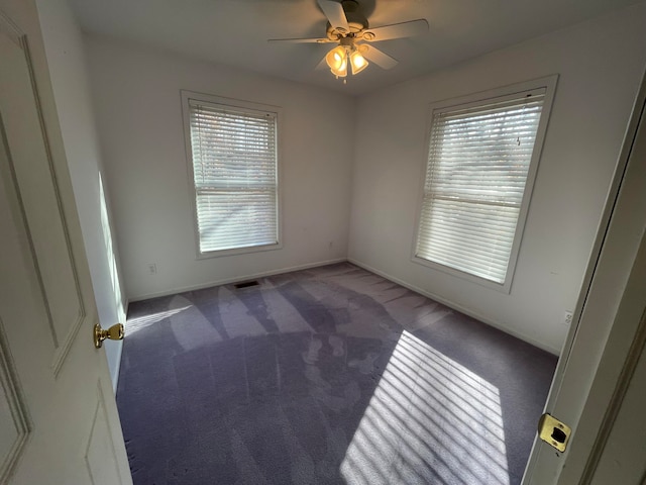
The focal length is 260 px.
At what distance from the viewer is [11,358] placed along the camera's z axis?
1.27 feet

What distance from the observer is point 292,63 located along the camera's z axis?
2.68m

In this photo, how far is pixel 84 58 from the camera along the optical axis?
2.15 metres

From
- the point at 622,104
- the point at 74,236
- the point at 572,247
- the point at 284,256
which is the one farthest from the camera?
the point at 284,256

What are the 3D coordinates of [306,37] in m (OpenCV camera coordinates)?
(-0.14, -1.74, 2.23)

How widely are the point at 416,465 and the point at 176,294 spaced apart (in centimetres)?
280

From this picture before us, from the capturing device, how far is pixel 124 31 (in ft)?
7.16

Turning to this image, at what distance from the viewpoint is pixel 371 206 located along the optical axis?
149 inches

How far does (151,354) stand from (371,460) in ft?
5.80

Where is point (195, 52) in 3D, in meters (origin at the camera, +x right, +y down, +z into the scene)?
(-1.22, -1.82, 2.50)

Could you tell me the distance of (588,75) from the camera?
73.4 inches

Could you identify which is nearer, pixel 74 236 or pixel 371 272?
pixel 74 236

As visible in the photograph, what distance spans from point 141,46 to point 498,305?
4.15 metres

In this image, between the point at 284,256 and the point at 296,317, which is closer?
the point at 296,317

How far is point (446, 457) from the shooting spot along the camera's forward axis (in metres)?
1.38

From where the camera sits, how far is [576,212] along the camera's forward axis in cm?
201

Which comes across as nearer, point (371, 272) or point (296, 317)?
point (296, 317)

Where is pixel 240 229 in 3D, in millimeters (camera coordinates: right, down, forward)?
(-1049, -161, 3336)

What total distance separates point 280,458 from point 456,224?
256cm

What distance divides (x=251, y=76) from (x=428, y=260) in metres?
2.93

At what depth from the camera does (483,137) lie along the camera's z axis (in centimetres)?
248

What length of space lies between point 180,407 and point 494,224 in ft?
9.60

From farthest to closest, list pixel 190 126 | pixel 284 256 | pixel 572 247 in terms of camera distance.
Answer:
pixel 284 256 > pixel 190 126 > pixel 572 247
